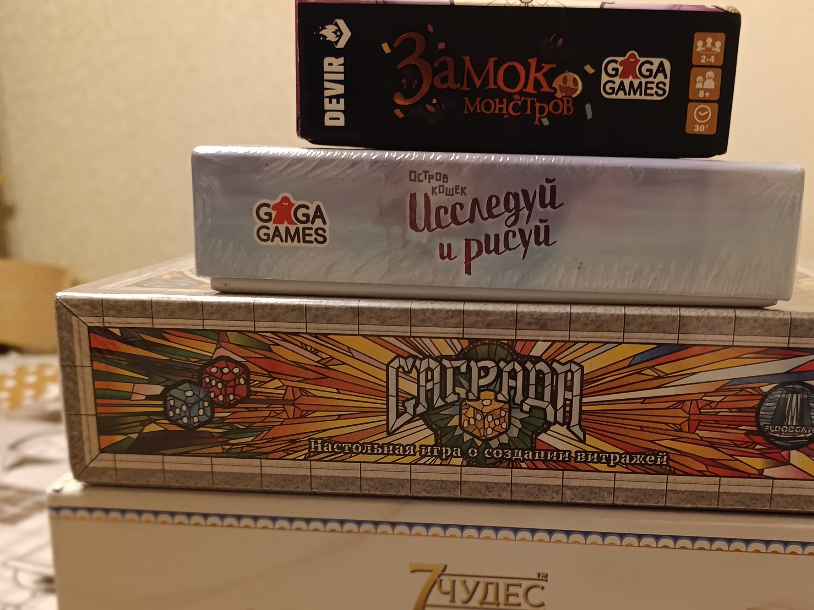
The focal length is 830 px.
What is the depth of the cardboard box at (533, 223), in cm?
32.9
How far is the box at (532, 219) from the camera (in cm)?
32.9
